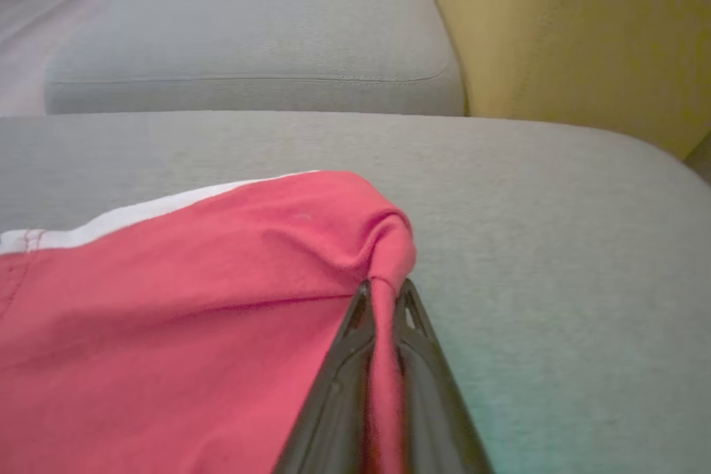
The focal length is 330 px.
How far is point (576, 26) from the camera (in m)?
0.305
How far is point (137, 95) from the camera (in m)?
0.377
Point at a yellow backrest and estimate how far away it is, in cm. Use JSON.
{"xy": [639, 68], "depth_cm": 32.6}
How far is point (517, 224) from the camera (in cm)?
20.1
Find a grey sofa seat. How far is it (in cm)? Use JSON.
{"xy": [171, 54], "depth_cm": 38.8}
